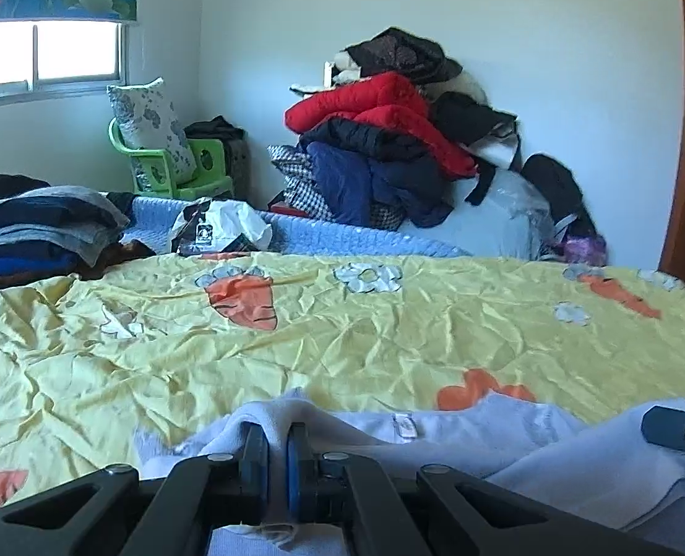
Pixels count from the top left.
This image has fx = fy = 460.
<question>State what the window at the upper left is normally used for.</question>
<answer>Letting in light and air</answer>
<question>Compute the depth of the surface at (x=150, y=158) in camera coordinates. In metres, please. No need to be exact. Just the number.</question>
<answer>1.9</answer>
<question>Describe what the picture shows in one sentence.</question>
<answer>A dark gripper holds a pale lilac garment over a bed with a yellow patterned cover, with piles of clothes and a green chair in the background.</answer>
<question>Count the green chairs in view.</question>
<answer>One green chair</answer>
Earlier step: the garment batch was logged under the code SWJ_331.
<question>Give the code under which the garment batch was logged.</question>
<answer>The garment batch was logged under the code SWJ_331.</answer>
